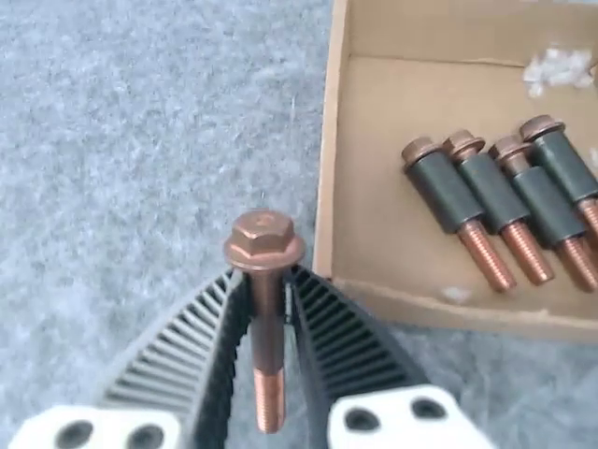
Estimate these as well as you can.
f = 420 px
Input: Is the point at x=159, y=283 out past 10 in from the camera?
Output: Nope.
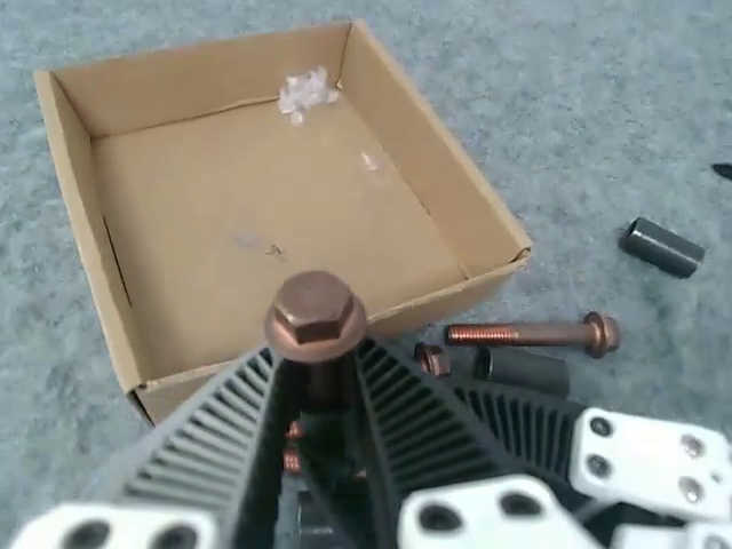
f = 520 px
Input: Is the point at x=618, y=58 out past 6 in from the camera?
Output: Yep.
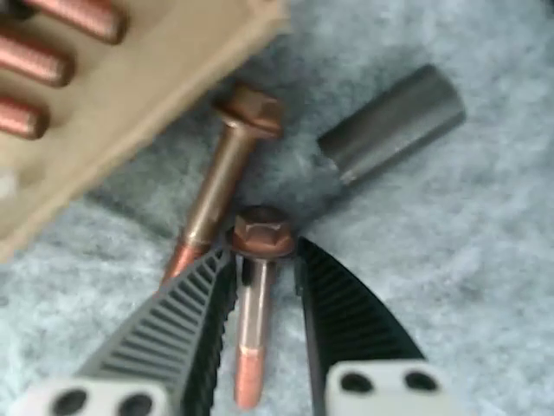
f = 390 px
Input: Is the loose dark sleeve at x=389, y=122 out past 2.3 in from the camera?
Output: Yep.
